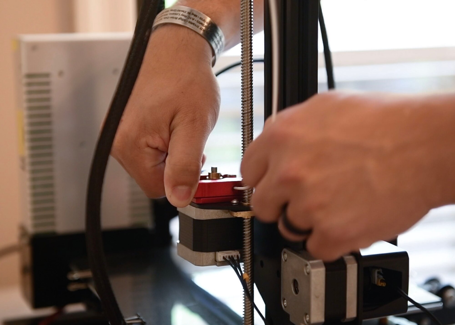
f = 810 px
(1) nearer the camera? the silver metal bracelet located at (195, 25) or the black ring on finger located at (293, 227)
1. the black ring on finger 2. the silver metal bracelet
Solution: 1
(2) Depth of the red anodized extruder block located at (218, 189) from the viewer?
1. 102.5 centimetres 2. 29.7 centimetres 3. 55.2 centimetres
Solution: 3
